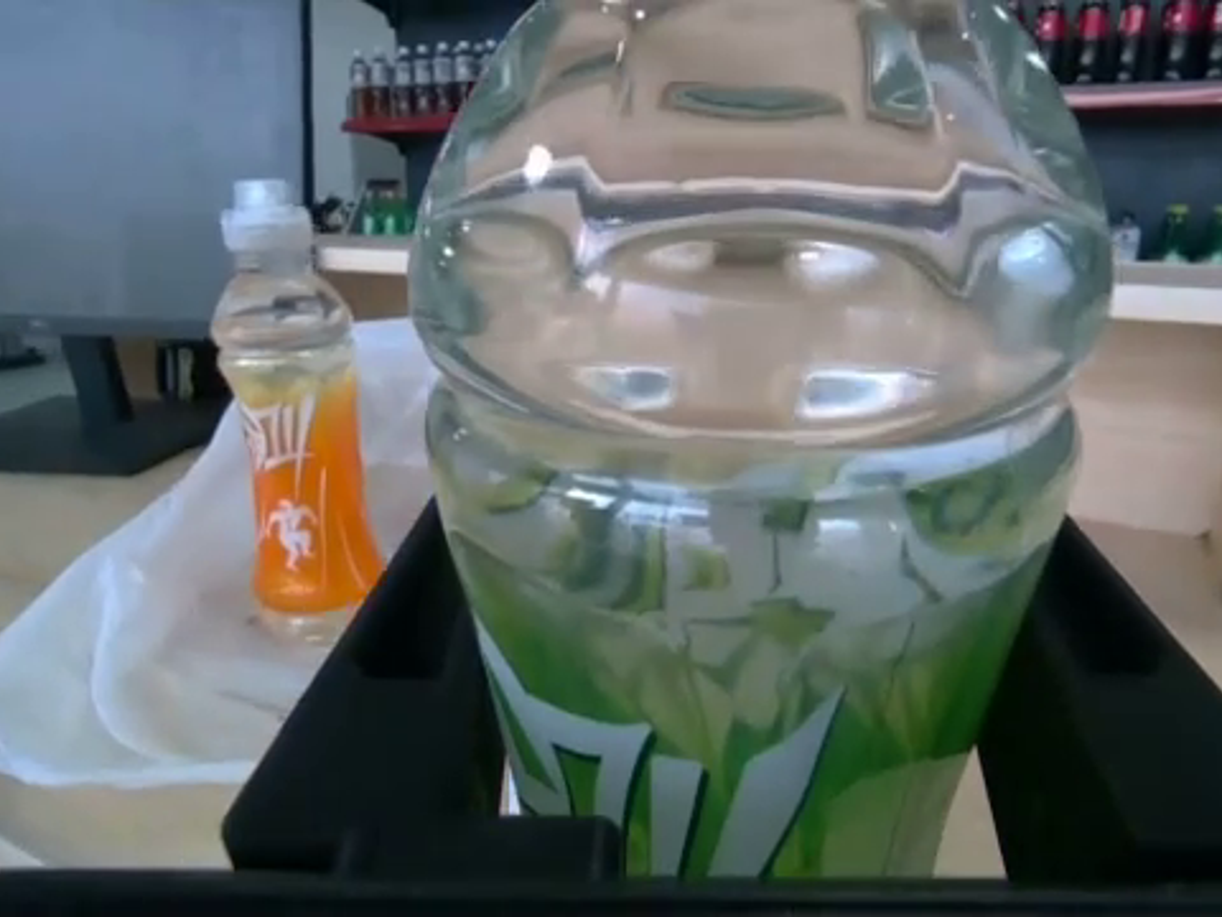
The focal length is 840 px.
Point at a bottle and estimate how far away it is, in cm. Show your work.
Location: (283, 342)
Endpoints: (262, 181), (323, 643)
Apparent span = sqrt((323 - 262)^2 + (643 - 181)^2) = 466 px
True span ≈ 23.5 cm
Depth = focal length * true span / apparent span = 840 * 23.5 / 466 = 42.4 cm
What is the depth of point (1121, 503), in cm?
57.6
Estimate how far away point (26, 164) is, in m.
0.706
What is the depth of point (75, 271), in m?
0.724
